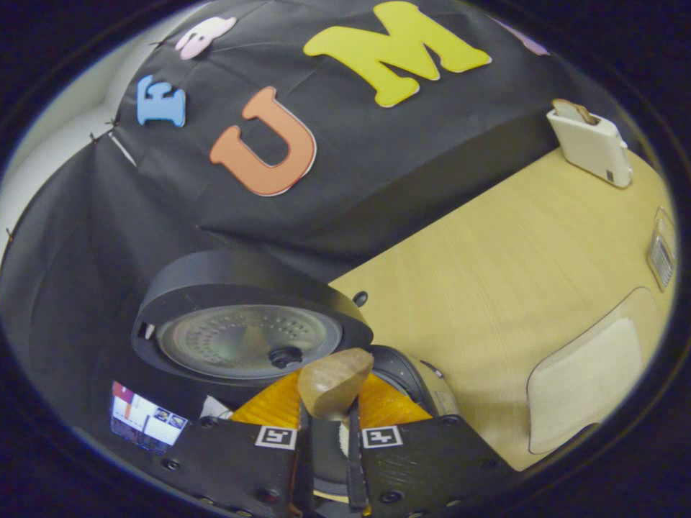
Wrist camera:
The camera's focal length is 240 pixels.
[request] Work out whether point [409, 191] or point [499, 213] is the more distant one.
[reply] point [409, 191]
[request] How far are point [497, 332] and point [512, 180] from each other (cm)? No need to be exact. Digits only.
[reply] 50
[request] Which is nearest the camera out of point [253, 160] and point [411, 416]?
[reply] point [411, 416]
